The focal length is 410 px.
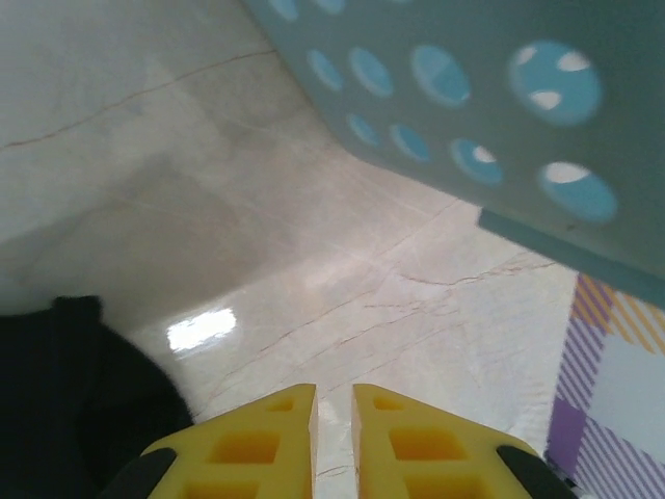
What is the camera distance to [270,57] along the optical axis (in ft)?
0.305

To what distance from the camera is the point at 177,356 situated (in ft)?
0.353

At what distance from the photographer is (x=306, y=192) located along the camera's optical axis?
0.110 m

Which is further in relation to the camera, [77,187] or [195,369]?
[195,369]

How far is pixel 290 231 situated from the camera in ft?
0.367

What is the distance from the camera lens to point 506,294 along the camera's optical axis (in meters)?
0.179

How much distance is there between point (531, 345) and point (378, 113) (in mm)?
180

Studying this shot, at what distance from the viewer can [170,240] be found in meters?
0.096

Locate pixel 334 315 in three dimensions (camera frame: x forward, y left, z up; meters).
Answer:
(0.131, -0.002, -0.021)

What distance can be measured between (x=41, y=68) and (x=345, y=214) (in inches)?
3.02

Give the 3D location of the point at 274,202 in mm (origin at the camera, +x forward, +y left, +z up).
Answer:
(106, 14, 13)

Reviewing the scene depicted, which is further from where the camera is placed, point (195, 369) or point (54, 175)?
point (195, 369)

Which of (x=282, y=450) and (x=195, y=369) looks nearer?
(x=282, y=450)

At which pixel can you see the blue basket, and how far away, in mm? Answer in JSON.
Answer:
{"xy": [499, 94], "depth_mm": 45}

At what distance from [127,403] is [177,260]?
36 mm

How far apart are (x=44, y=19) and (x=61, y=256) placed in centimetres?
4.5

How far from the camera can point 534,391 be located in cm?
22.9

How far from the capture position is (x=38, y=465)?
85 mm
